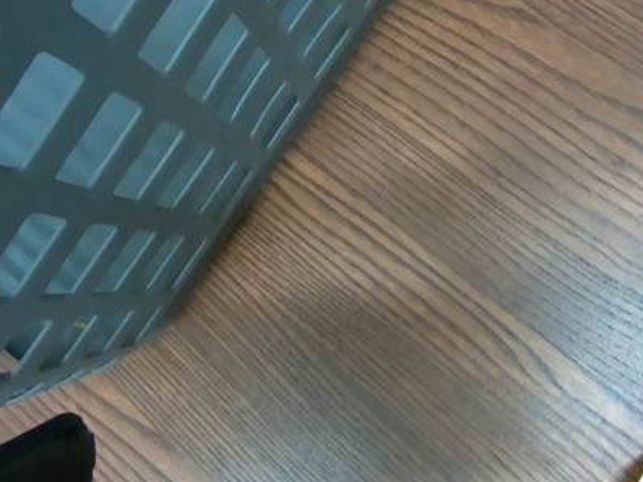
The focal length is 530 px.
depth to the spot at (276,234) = 0.277 m
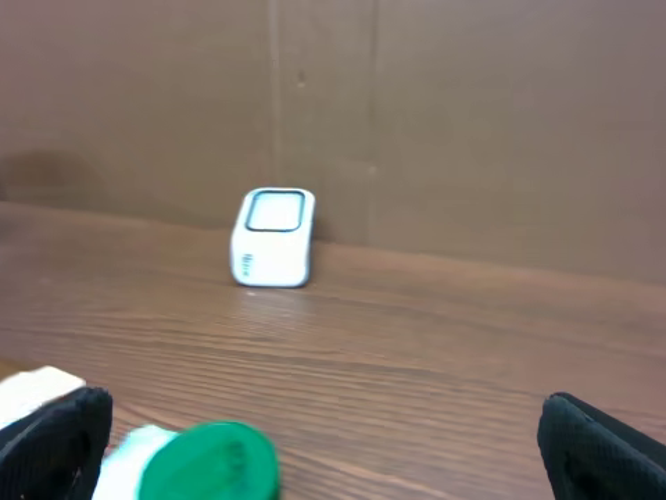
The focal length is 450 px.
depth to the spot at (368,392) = 0.378 m
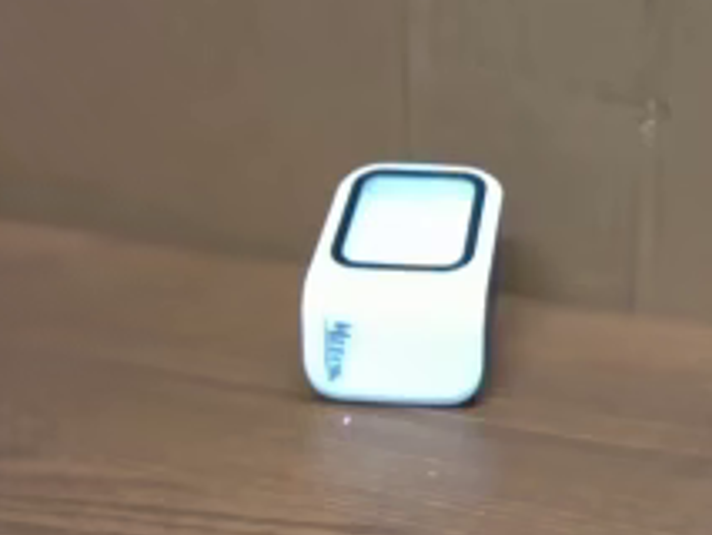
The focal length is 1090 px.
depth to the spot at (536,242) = 0.656 m
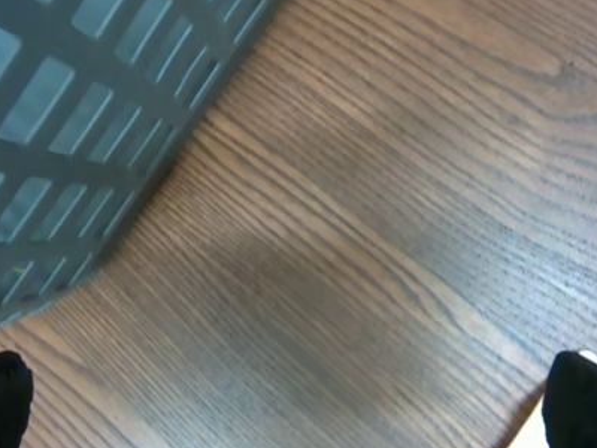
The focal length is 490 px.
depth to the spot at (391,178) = 0.254 m
